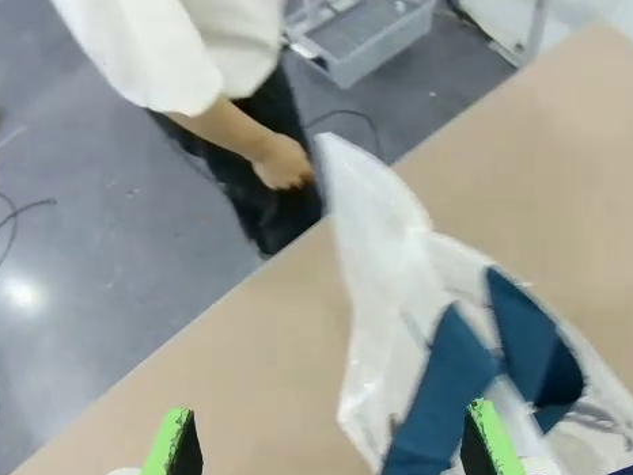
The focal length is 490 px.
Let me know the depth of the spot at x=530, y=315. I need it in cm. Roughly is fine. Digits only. 19
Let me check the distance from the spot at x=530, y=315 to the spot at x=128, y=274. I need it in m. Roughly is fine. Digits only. 1.58
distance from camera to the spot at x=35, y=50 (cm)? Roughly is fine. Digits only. 231
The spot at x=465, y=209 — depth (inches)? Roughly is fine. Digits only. 20
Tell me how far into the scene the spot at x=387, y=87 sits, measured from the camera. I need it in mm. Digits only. 1725
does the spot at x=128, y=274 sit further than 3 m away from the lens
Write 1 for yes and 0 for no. 0
